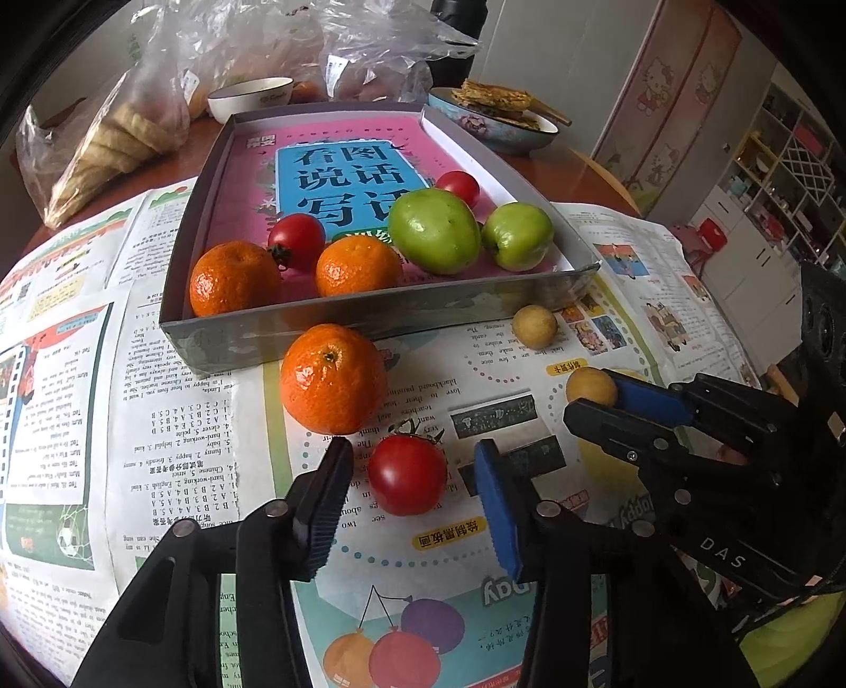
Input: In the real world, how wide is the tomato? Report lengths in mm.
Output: 28mm
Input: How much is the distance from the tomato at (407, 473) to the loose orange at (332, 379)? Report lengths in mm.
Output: 40mm
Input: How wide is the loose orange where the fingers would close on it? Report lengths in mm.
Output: 39mm
